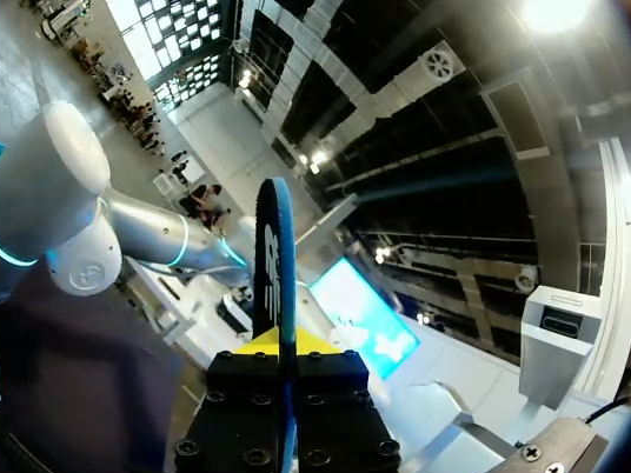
Question: Is it the spot at [458, 92] or the spot at [301, 167] that's closer to the camera?
Answer: The spot at [458, 92]

Question: 10 feet: is the spot at [212, 66] farther than that from the camera? (yes/no)
Answer: Yes

Question: What's the straight distance from the spot at [212, 66] over to the spot at [475, 250] in feet? No need to be exact. Write numbers in words.
Answer: Thirty-four feet

